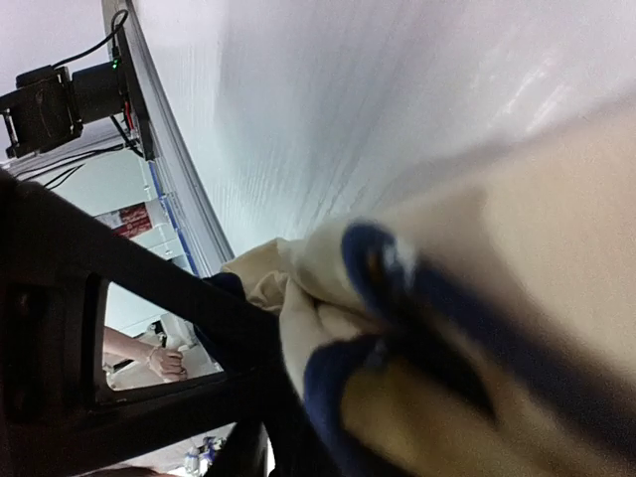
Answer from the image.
**The spot at (295, 85) — depth?**
7.1 centimetres

**Is the spot at (334, 176) in front of the spot at (223, 90), as seen from the camera? Answer yes or no.**
yes

**which is nearer, the spot at (41, 41) or the spot at (78, 127)**
the spot at (78, 127)

**Can you tell how far the spot at (386, 245) is from the camera?**
6.1 centimetres

**I need to know if the spot at (308, 146) is closer than 5.5 centimetres to the camera. Answer yes or no.**
no

**Could you tell me how far apart the spot at (223, 90) and the spot at (334, 176) really are?**
6.9 centimetres

**Judging from the image, how far is the spot at (78, 127) from the spot at (386, 245)?**
37.8 centimetres

